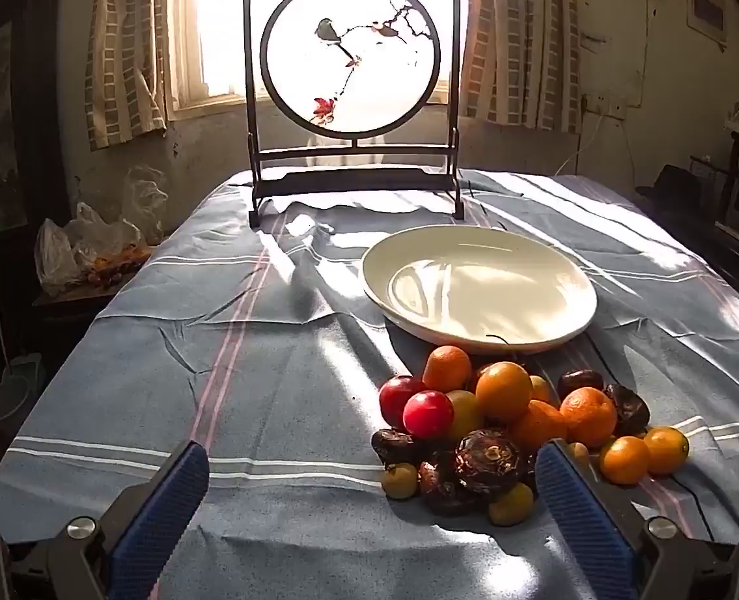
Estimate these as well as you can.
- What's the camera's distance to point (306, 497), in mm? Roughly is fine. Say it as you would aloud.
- two hundred twenty-six millimetres
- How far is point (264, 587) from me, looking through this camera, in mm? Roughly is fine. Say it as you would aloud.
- one hundred sixty-six millimetres
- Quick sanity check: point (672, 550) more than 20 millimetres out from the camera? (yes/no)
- yes
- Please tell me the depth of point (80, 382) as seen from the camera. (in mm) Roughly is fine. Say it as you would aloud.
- three hundred two millimetres
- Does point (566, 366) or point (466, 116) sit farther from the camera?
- point (466, 116)
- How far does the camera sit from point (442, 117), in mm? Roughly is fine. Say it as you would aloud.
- one thousand two hundred seventy-two millimetres
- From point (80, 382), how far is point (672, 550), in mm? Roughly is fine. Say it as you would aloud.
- four hundred twenty millimetres
